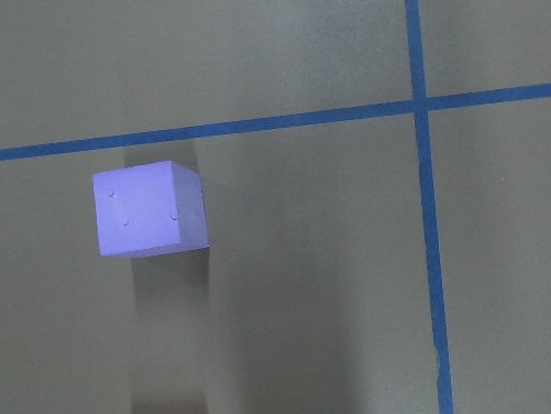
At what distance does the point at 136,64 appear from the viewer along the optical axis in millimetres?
441

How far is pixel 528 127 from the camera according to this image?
37.4 centimetres

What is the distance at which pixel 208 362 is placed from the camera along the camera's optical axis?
1.316ft

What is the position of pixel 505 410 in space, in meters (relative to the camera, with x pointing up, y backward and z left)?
(-0.146, -0.356, -0.166)

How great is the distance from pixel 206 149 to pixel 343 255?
0.467 feet

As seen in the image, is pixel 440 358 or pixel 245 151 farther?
pixel 245 151

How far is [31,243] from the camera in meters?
0.44

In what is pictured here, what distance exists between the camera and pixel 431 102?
39.0cm

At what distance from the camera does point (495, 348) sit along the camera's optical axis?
36.2 centimetres

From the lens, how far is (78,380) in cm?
42.1

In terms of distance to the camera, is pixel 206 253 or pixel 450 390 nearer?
pixel 450 390

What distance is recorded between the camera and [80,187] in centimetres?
43.9

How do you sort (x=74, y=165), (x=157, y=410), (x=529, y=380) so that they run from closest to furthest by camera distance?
(x=529, y=380)
(x=157, y=410)
(x=74, y=165)

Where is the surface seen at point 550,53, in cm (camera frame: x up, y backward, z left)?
(11.4, -37.7, -20.5)

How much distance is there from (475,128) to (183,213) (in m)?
0.23

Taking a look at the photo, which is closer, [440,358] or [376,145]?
[440,358]

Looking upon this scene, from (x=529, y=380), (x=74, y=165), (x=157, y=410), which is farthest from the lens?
(x=74, y=165)

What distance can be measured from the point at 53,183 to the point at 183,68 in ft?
0.49

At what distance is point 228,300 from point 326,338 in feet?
0.27

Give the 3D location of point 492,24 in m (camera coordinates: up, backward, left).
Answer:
(0.138, -0.388, -0.165)

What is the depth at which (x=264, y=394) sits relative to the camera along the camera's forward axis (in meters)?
0.39

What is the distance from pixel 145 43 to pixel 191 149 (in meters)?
0.10

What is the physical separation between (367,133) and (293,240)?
10.2 cm
